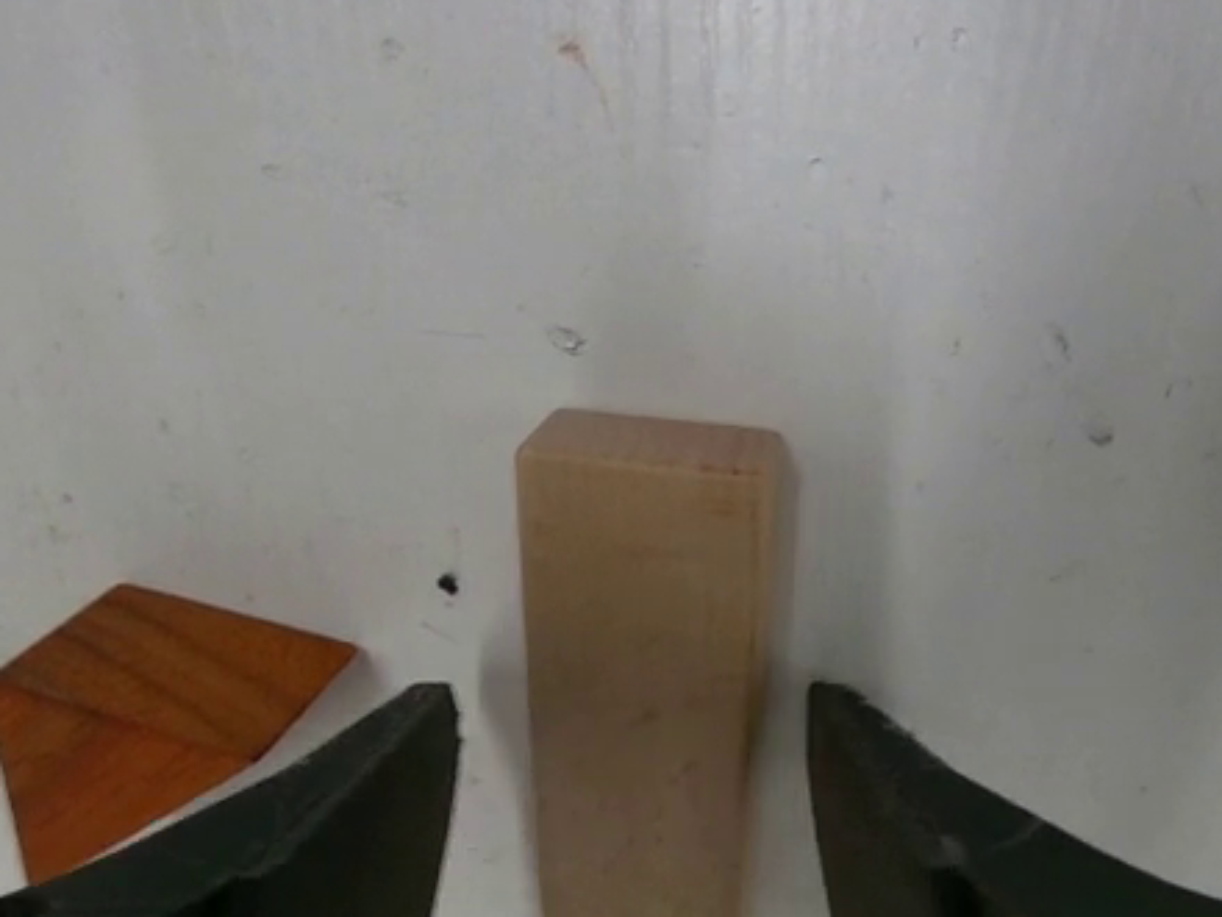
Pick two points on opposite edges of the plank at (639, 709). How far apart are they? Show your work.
Physical size ~ 3.0 cm
Edges: (529, 699), (756, 720)
Size in the image = sqrt((756 - 529)**2 + (720 - 699)**2) = 228 px
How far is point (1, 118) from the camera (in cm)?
13.6
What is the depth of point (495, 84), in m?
0.120
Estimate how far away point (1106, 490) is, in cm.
12.6
